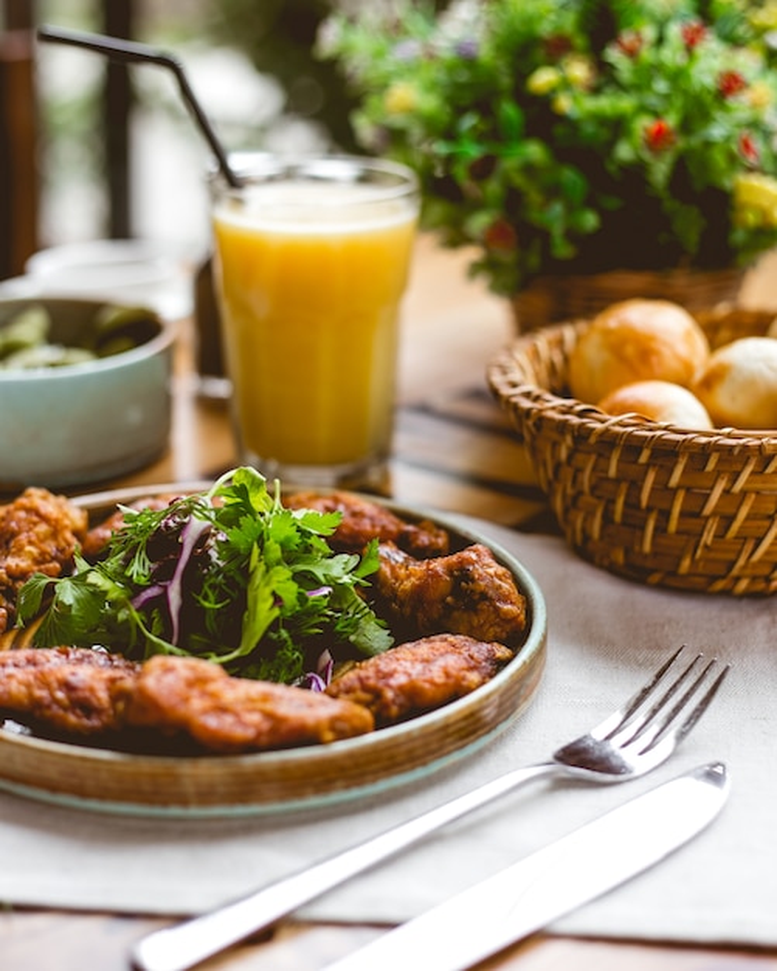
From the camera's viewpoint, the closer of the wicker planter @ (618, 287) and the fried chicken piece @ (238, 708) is the fried chicken piece.
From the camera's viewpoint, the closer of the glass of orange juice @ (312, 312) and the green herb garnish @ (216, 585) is the green herb garnish.
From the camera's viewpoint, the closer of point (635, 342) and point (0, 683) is point (0, 683).
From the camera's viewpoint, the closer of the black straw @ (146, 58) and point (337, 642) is point (337, 642).
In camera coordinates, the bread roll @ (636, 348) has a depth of thirty-two inches.
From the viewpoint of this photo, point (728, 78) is thirty-six inches away.
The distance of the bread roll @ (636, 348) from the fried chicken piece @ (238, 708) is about eleven inches.
